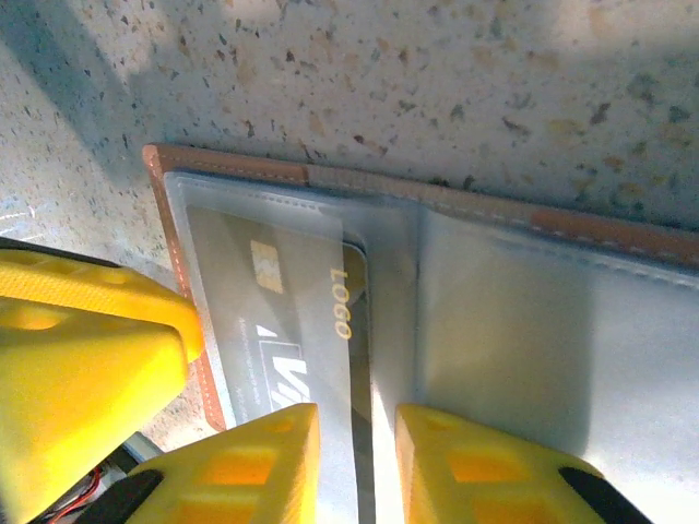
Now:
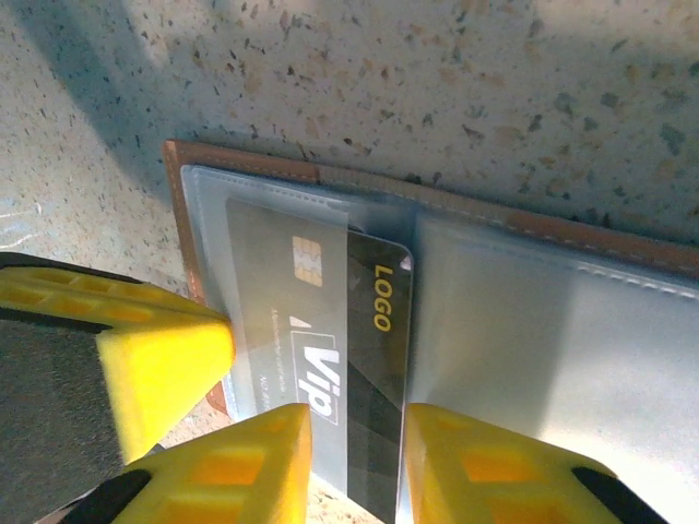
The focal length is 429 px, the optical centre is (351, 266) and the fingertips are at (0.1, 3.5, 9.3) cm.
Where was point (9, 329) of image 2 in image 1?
out of view
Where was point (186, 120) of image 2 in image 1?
[174, 117]
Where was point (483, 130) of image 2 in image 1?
[529, 124]
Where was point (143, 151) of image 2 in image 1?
[131, 151]
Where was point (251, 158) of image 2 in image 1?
[236, 161]
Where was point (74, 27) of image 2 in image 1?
[51, 15]
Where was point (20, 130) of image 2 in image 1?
[6, 130]
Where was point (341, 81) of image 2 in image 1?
[350, 67]
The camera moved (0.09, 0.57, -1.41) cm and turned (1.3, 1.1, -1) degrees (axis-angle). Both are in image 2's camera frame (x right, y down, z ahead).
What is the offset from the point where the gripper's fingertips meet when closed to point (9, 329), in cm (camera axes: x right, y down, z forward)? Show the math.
Match in image 1: out of view, so can't triangulate
Estimated depth: about 8.8 cm
Right of the camera = (x - centre x) * depth / focal length = (9 - 351) * 8.8 / 429 = -7.0 cm
Down from the camera = (y - centre y) * depth / focal length = (329 - 266) * 8.8 / 429 = 1.3 cm
Offset = (right, down, depth) - fingertips = (-7.0, 1.3, 8.8) - (0.1, 3.5, 9.3) = (-7.1, -2.2, -0.5) cm
Between the fingers? no
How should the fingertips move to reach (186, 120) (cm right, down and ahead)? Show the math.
Match in image 1: (174, 117)
Lens distortion: small
With the camera's turn undone = (174, 117) rotated by (-1.3, -1.1, 1) degrees = (168, 124)
Parallax in x = 168 - 186 = -18 px
Pixels from centre = 168 - 351 = -183 px
Depth = (focal length * move right - pixels from centre * move ahead) / parallax = (429 * 0.09 - (-183) * (-1.41)) / (-18) = (38.61 - 258.03) / (-18) = -219.42 / (-18) = 12.2 cm
Right of the camera = (x - centre x) * depth / focal length = (186 - 351) * 12.2 / 429 = -4.7 cm
Down from the camera = (y - centre y) * depth / focal length = (120 - 266) * 12.2 / 429 = -4.2 cm
Offset = (right, down, depth) - fingertips = (-4.7, -4.2, 12.2) - (0.1, 3.5, 9.3) = (-4.8, -7.7, 2.9) cm
Between the fingers? no
